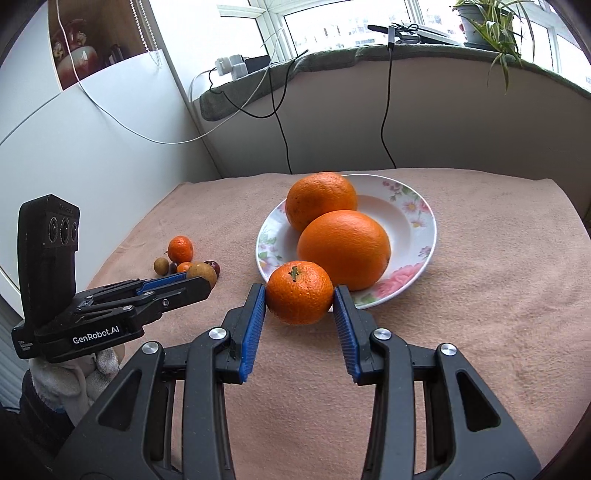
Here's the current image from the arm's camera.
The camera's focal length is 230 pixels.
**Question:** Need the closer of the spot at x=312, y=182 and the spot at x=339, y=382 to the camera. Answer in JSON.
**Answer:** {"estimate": "spot at x=339, y=382"}

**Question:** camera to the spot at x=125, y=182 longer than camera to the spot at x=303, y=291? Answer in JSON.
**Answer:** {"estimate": true}

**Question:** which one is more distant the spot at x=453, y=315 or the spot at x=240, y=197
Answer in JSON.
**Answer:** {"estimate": "spot at x=240, y=197"}

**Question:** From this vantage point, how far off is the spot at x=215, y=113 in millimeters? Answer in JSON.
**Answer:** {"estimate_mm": 501}

